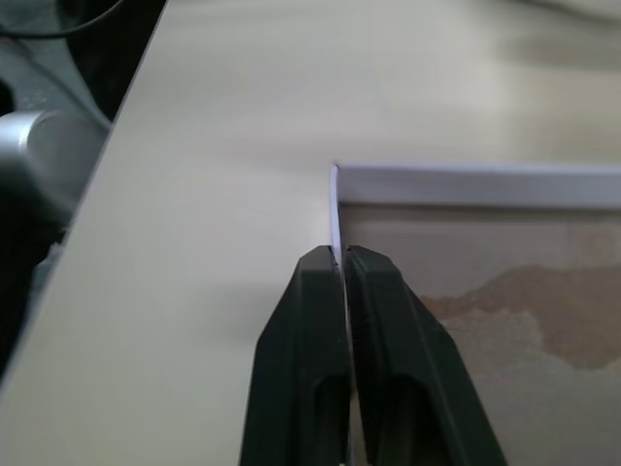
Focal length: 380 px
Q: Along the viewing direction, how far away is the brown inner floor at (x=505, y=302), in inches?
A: About 4.7 in
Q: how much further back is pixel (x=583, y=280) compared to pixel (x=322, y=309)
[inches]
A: About 2.1 in
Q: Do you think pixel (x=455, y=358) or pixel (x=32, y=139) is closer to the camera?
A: Pixel (x=455, y=358)
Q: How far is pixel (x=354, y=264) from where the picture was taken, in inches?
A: About 3.2 in
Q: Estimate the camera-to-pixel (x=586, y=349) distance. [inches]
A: About 4.2 in
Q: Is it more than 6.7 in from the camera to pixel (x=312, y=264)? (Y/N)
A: N
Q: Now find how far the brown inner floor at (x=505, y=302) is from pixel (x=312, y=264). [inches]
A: About 2.9 in
